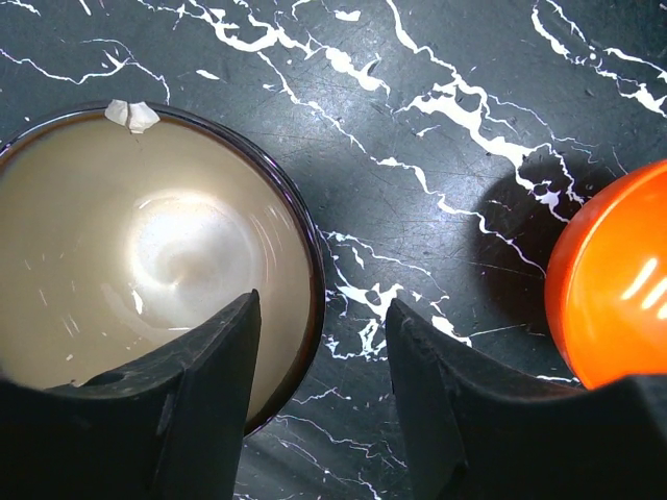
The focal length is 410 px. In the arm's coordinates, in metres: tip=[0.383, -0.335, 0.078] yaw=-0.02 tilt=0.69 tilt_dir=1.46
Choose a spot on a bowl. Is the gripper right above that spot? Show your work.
Bowl: at (606, 286)
Going straight down, the gripper lands at: (321, 304)
Gap right in the image ≈ 0.143 m
Gap up in the image ≈ -0.006 m (measured parallel to the ground, though from here the point appears above the landing spot)
Image right, in the arm's axes = (cos(yaw), sin(yaw)) = (cos(-0.02), sin(-0.02)) = (1.000, -0.020)
Image up, in the arm's axes = (-sin(yaw), cos(yaw)) = (0.020, 1.000)
Move = gap right × image right + gap up × image up = 0.143 × (1.000, -0.020) + (-0.006) × (0.020, 1.000) = (0.143, -0.009) m
Goal = tip + move = (0.383, -0.335) + (0.143, -0.009) = (0.526, -0.344) m
Distance to move = √(0.143² + (-0.009)²) = 0.143 m
Lined up (within 0.02 m)? 0.143 ≥ 0.02, so no
